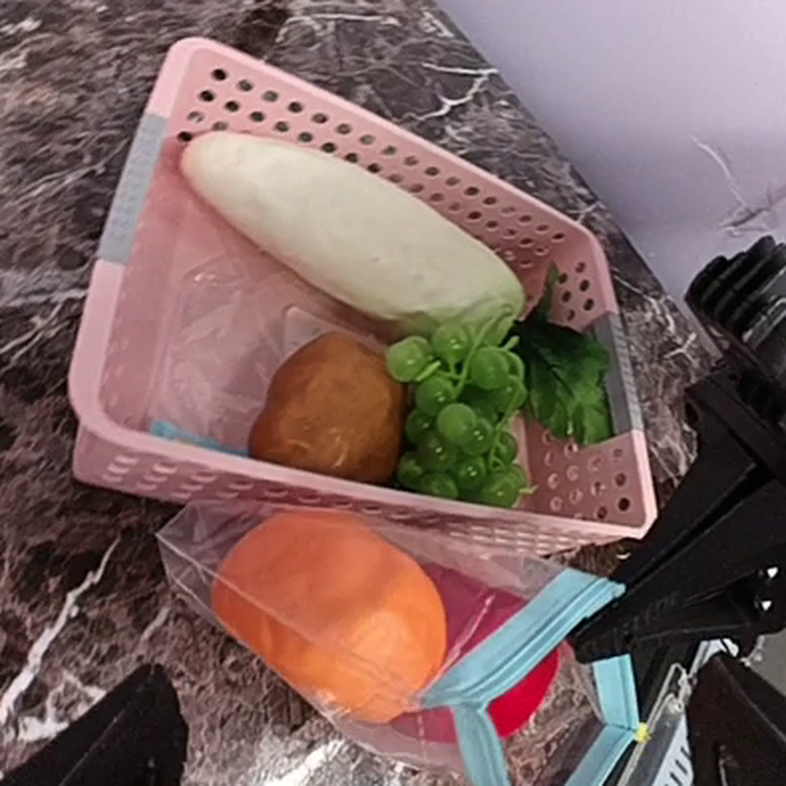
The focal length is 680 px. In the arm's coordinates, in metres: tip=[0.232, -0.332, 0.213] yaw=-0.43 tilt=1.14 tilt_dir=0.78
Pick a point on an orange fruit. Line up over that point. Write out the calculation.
Orange fruit: at (341, 611)
Where the gripper would land: (127, 709)
Error right in the image ~ 0.032 m
Error up in the image ~ 0.032 m
Image right, in the arm's axes = (cos(yaw), sin(yaw)) = (cos(-0.43), sin(-0.43)) = (0.909, -0.417)
Image up, in the arm's axes = (-sin(yaw), cos(yaw)) = (0.417, 0.909)
Move = error right * image right + error up * image up = 0.032 * (0.909, -0.417) + 0.032 * (0.417, 0.909) = (0.042, 0.016) m
New position = tip + move = (0.232, -0.332) + (0.042, 0.016) = (0.274, -0.316) m
Length of the move = sqrt(0.042**2 + 0.016**2) = 0.045 m
Lined up before the move (within 0.02 m)? 0.045 >= 0.02, so no
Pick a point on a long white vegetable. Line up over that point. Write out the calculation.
Long white vegetable: at (357, 237)
Where the gripper would land: (127, 709)
Error right in the image ~ 0.054 m
Error up in the image ~ 0.222 m
Image right, in the arm's axes = (cos(yaw), sin(yaw)) = (cos(-0.43), sin(-0.43)) = (0.909, -0.417)
Image up, in the arm's axes = (-sin(yaw), cos(yaw)) = (0.417, 0.909)
Move = error right * image right + error up * image up = 0.054 * (0.909, -0.417) + 0.222 * (0.417, 0.909) = (0.142, 0.179) m
New position = tip + move = (0.232, -0.332) + (0.142, 0.179) = (0.374, -0.153) m
Length of the move = sqrt(0.142**2 + 0.179**2) = 0.228 m
Lined up before the move (within 0.02 m)? 0.228 >= 0.02, so no
